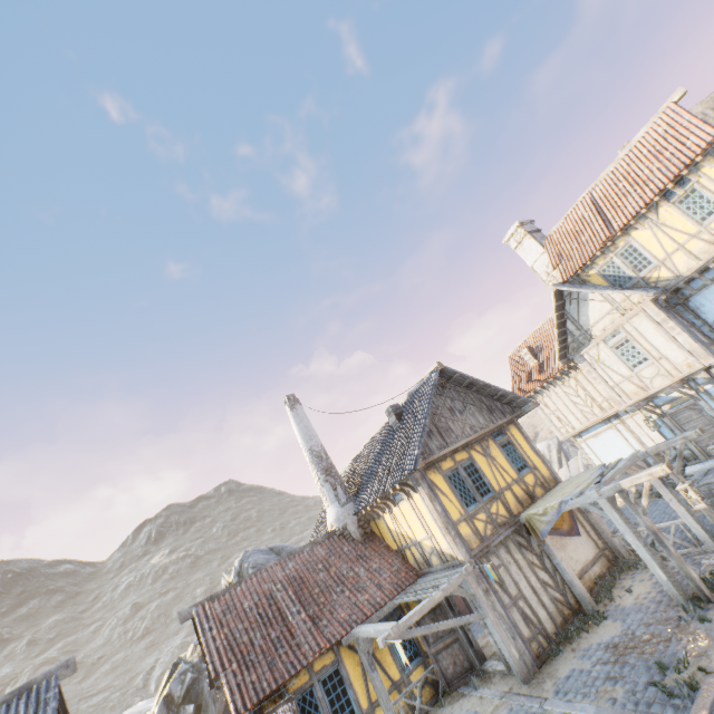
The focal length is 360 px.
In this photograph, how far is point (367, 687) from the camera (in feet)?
34.3

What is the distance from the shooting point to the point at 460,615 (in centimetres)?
1164

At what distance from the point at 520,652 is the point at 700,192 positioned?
16.2 metres

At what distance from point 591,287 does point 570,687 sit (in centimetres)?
1401

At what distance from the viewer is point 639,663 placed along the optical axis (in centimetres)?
779

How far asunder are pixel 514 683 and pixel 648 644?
11.7ft

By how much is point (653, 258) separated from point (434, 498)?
42.0 ft

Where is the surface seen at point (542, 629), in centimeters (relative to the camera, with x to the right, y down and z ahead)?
(530, 779, 1020)

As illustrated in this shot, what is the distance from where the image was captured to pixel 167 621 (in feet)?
183

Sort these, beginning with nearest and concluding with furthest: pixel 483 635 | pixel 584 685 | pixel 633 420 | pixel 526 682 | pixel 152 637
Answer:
1. pixel 584 685
2. pixel 526 682
3. pixel 483 635
4. pixel 633 420
5. pixel 152 637

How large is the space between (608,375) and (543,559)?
900cm

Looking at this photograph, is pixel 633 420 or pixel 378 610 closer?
pixel 378 610

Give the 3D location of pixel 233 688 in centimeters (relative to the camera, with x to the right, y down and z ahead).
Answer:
(-327, 881, 948)

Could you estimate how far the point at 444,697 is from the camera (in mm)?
10820

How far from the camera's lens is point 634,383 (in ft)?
50.2

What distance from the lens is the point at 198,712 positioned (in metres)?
15.2

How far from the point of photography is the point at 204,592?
61.8 meters

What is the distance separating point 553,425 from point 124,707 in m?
48.9

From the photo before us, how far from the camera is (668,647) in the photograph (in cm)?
775

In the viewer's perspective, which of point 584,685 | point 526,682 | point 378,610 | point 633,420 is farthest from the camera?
point 633,420

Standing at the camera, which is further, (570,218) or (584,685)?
(570,218)

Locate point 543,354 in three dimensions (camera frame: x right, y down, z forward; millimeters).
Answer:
(10771, -161, 20578)

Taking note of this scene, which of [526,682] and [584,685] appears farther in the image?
[526,682]
